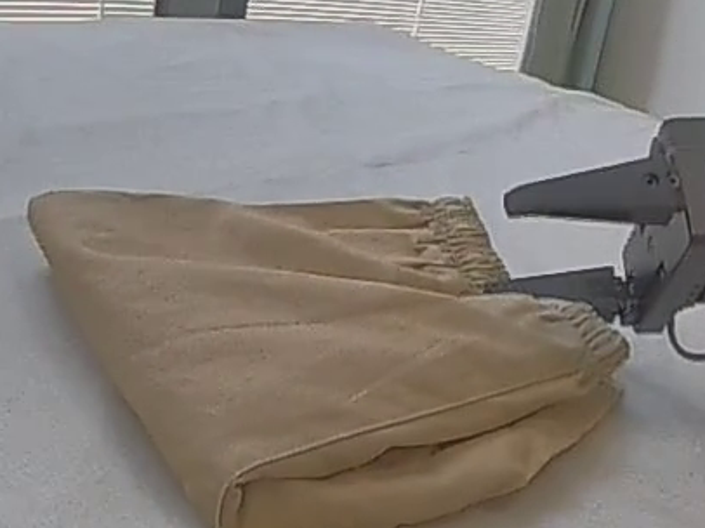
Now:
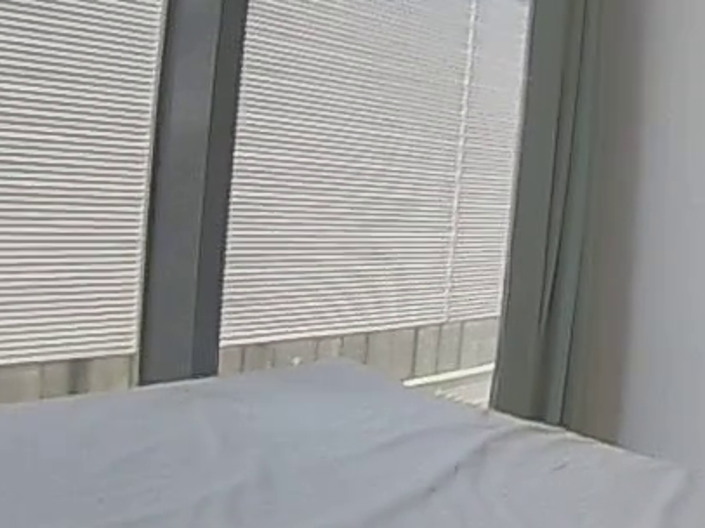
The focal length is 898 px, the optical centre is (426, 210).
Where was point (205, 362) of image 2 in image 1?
[233, 7]
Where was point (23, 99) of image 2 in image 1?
out of view
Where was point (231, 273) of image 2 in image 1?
out of view
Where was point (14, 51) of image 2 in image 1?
out of view
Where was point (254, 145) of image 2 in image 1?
out of view
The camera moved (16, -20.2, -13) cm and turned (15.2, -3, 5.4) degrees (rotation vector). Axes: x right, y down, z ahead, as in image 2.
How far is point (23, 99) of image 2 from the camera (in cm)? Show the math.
In image 1: out of view, so can't triangulate
Depth by eye ≈ 147.9 cm
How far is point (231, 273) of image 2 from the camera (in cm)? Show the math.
In image 1: out of view, so can't triangulate
Depth by eye ≈ 176.4 cm
